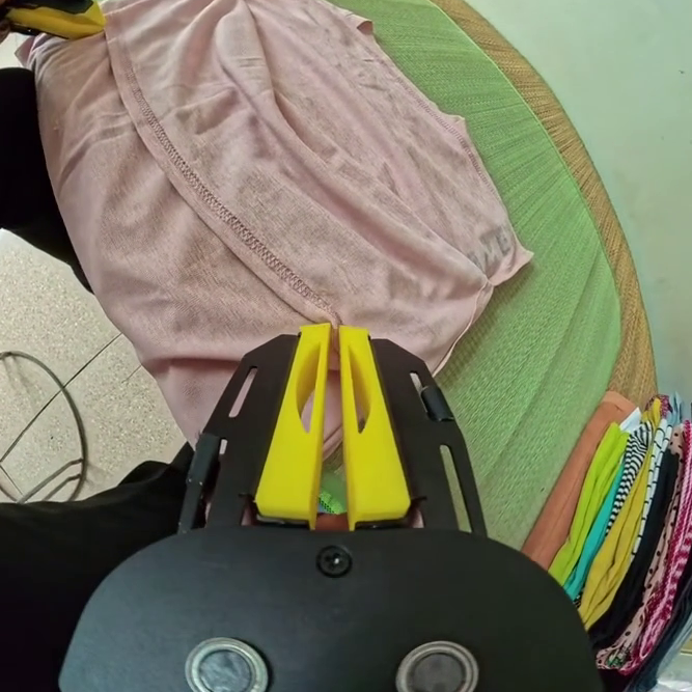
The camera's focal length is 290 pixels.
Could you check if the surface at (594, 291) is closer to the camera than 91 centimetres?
yes
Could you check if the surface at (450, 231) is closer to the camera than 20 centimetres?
no
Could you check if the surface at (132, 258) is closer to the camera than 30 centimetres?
yes
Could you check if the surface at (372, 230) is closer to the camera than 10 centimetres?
no
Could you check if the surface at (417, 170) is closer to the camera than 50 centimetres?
yes
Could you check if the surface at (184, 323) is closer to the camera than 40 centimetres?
yes
